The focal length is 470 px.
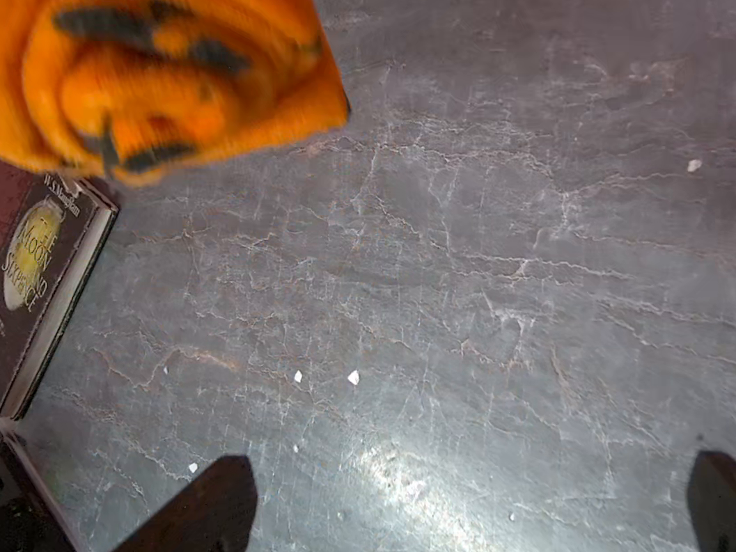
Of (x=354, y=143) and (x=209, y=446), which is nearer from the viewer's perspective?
(x=354, y=143)

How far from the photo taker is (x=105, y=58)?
0.125 m

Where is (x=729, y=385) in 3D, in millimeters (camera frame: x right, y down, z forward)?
(173, 50, 201)

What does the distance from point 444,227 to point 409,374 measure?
3.55 inches

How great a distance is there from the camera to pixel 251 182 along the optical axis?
421mm

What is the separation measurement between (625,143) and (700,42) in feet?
0.217

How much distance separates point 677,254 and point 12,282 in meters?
0.642

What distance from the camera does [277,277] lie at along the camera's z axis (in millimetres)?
387

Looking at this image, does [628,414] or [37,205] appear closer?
[628,414]

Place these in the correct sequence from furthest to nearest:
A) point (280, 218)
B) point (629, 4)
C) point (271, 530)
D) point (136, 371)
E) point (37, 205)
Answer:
point (37, 205)
point (136, 371)
point (280, 218)
point (271, 530)
point (629, 4)

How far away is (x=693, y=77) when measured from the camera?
0.220 m

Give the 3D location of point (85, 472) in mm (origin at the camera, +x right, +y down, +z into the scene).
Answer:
(-236, 155, 490)

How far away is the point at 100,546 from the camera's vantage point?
0.461 metres

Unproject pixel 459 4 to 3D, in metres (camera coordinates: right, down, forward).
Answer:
(0.067, -0.185, 0.318)

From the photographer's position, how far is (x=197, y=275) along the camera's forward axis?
0.444 metres

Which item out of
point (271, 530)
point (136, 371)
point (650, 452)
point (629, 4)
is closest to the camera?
point (650, 452)

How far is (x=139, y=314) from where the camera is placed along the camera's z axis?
1.582 feet

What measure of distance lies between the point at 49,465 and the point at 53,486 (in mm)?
20

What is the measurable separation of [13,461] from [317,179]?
412mm

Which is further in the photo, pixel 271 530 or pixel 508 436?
pixel 271 530

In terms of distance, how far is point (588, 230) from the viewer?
248 millimetres

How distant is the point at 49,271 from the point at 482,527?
48.4 centimetres

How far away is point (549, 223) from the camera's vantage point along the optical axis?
262 mm
